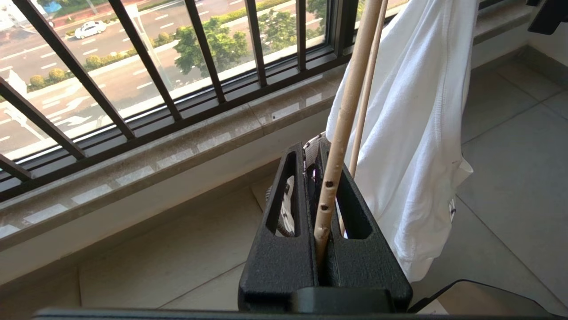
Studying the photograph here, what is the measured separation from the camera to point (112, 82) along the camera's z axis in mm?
696

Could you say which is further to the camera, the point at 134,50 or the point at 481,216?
the point at 481,216

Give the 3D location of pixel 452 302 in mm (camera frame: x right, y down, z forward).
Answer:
(351, 290, 599)

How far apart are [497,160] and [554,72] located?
57.6 cm

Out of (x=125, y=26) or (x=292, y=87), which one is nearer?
(x=125, y=26)

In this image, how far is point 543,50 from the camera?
49.72 inches

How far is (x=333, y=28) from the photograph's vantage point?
85.2cm

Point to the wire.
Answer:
[345,116]

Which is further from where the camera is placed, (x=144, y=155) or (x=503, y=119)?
(x=503, y=119)

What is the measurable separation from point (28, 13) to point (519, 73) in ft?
5.503

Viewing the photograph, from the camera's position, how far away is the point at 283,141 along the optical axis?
98.3 cm

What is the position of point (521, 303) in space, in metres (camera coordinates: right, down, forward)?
(0.496, 0.293, 0.603)

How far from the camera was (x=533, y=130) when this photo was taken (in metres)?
1.124

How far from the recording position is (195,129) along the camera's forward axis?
2.832 ft

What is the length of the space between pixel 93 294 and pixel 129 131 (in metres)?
0.541

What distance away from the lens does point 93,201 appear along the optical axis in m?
0.762

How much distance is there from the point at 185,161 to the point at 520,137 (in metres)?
1.230

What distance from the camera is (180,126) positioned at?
32.29 inches
